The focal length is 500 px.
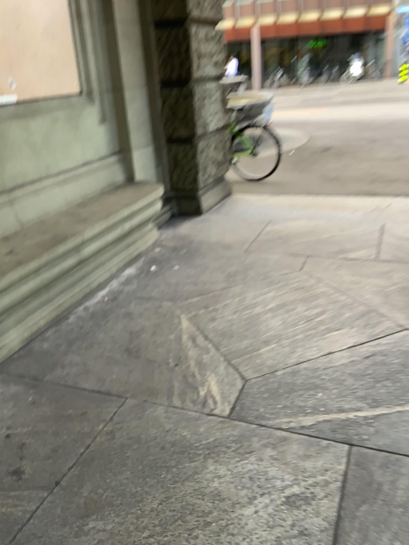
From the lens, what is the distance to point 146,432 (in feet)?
6.75

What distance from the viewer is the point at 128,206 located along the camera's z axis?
11.9ft

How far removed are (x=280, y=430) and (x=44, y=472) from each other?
3.06ft

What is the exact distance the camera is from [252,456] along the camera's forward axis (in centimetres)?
191

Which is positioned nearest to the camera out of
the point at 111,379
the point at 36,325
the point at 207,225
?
the point at 111,379

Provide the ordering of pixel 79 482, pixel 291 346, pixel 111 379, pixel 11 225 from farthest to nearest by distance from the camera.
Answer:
pixel 11 225, pixel 291 346, pixel 111 379, pixel 79 482

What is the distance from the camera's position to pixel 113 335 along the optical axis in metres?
2.81

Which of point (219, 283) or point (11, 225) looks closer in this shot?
point (11, 225)

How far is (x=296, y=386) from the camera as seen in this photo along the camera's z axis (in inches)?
90.5

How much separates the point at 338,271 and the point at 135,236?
59.9 inches

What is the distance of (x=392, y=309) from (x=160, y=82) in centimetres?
298

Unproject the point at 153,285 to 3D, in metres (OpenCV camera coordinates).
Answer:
(-0.34, 0.09, 3.40)

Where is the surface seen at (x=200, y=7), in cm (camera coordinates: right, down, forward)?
(-4, -238, 448)

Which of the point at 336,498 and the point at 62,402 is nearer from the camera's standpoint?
the point at 336,498

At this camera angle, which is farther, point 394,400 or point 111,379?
point 111,379

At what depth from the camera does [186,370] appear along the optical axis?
2.46 metres

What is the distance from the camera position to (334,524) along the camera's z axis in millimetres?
1619

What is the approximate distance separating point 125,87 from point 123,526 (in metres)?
3.53

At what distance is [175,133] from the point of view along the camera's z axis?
476cm

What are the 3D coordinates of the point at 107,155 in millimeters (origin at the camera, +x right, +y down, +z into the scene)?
(-797, -961, 4082)

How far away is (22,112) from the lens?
3170 mm

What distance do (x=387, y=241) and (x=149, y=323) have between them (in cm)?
208

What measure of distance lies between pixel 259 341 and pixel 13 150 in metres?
1.91
